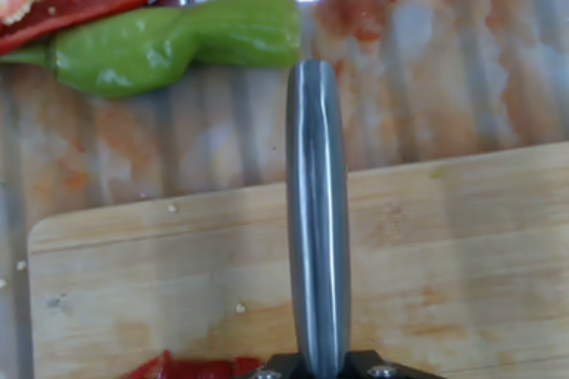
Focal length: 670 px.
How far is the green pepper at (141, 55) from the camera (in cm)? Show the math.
Actual span ≈ 4.1 cm
Opposite edges: (133, 10), (148, 90)
Apparent span = √((148 - 133)² + (90 - 10)²) = 81 px
Depth = focal length × actual span / apparent span = 670 × 4.1 / 81 = 33.9 cm
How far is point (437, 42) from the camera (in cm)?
34.2
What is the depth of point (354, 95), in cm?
34.0
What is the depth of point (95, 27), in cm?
32.7
